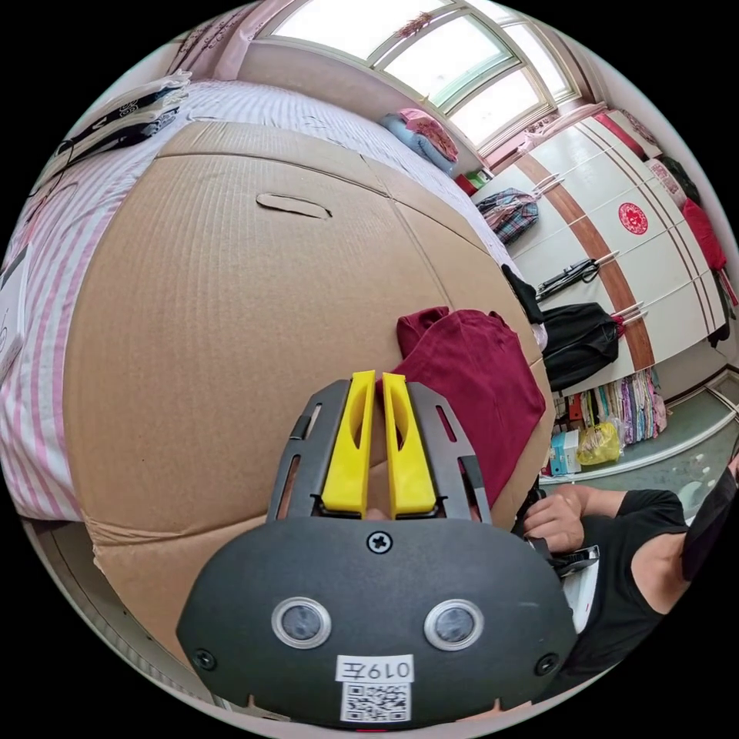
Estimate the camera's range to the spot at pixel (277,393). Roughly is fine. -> About 9 inches
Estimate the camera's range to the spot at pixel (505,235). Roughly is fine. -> About 91 inches
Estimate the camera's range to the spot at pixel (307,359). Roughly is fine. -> About 10 inches
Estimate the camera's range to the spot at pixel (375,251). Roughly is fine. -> About 16 inches
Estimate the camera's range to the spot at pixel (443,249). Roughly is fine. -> About 25 inches
